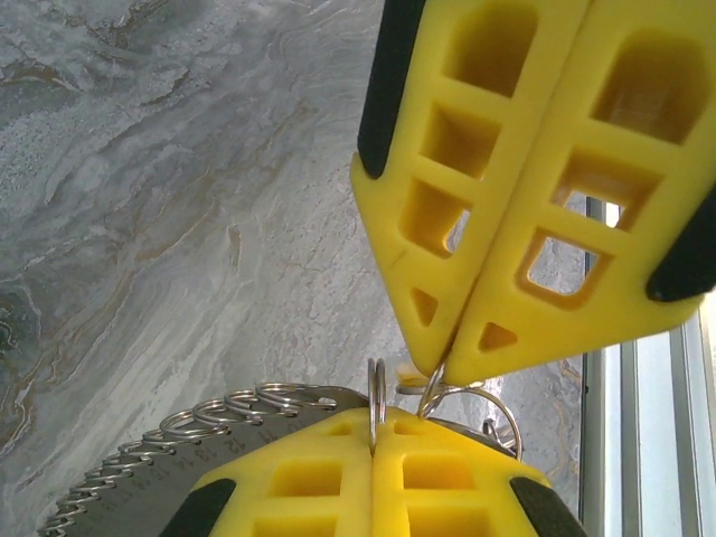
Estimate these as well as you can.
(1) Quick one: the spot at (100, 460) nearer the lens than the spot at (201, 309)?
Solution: Yep
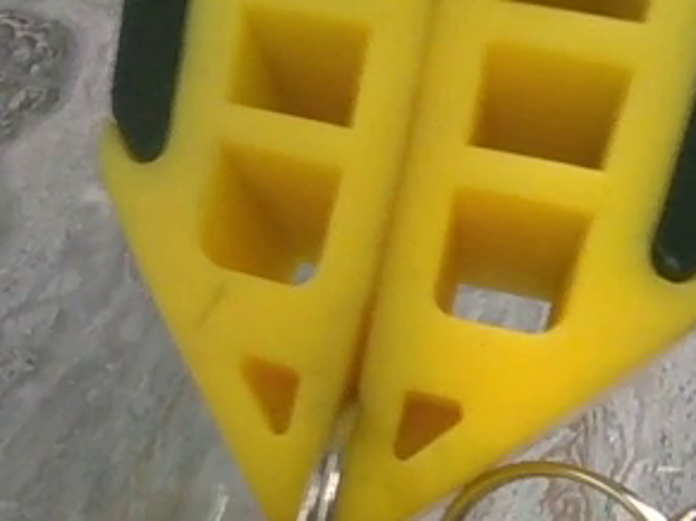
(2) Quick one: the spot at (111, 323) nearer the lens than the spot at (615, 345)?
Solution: Nope
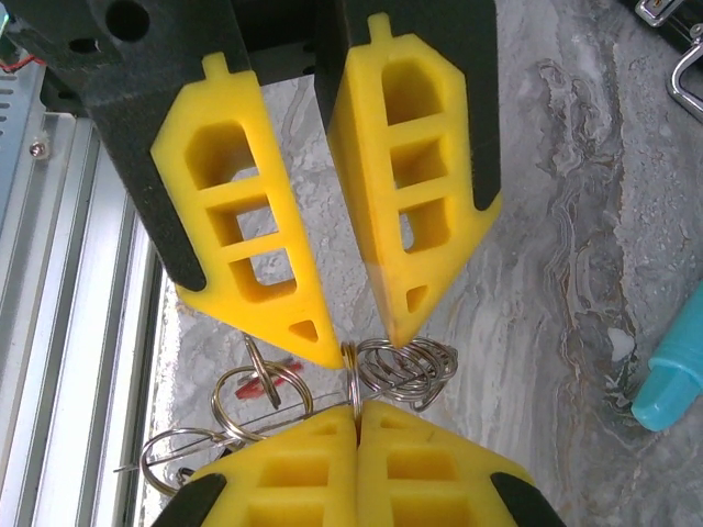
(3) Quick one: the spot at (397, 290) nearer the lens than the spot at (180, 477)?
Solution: Yep
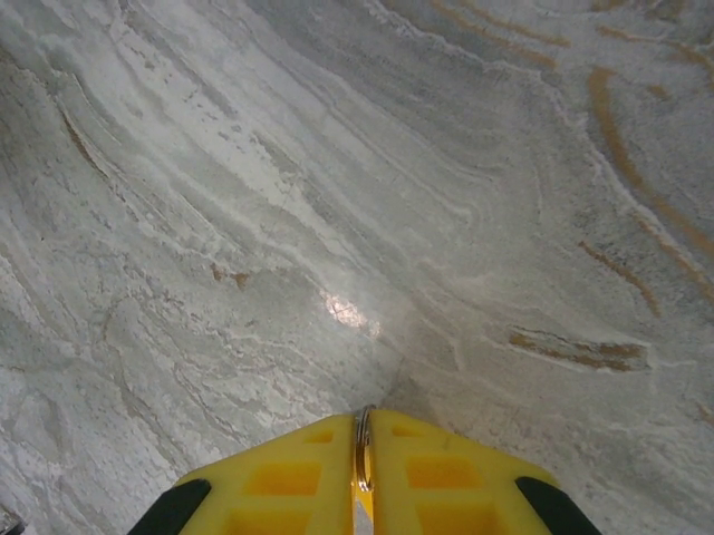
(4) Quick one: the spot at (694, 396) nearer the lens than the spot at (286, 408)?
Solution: Yep
